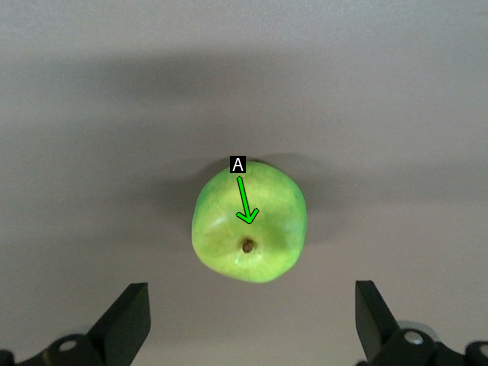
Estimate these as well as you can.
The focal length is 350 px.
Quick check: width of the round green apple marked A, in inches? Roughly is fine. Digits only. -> 3
